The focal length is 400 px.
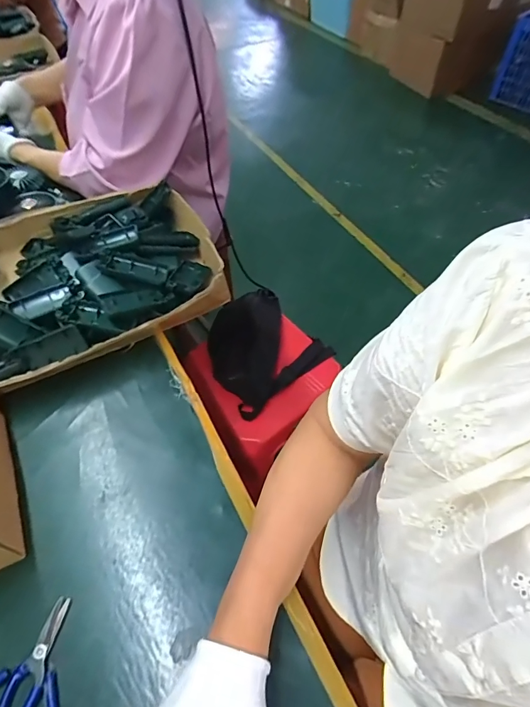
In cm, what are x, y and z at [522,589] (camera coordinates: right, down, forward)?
(14.6, 13.4, 22.5)

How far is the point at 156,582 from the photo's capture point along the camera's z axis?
369 mm

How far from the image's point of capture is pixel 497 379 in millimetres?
229

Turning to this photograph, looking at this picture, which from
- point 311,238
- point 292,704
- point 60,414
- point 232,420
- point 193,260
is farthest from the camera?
point 311,238

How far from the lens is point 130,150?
2.210 feet

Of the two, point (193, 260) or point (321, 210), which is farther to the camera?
point (321, 210)

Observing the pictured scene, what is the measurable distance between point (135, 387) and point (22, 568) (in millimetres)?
210

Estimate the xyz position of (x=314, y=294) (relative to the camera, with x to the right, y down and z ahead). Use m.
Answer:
(0.240, -0.285, 1.903)

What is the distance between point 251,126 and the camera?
2.453 m

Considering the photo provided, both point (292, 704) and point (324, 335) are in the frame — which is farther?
point (324, 335)

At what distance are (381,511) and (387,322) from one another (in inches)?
67.08

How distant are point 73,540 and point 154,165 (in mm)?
638

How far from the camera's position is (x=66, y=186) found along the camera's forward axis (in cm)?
74.3

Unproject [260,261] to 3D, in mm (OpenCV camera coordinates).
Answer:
(-20, -446, 1917)

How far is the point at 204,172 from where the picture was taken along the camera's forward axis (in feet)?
2.577

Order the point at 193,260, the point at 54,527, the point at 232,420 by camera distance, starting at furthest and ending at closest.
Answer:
the point at 232,420 > the point at 193,260 > the point at 54,527

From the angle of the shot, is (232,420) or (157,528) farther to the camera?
(232,420)

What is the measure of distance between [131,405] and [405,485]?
0.320m

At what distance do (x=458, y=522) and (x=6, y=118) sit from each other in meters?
1.044

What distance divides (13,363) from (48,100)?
75.0cm

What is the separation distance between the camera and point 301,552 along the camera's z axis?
353 millimetres

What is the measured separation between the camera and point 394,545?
0.991 feet

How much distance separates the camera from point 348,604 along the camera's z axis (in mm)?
459
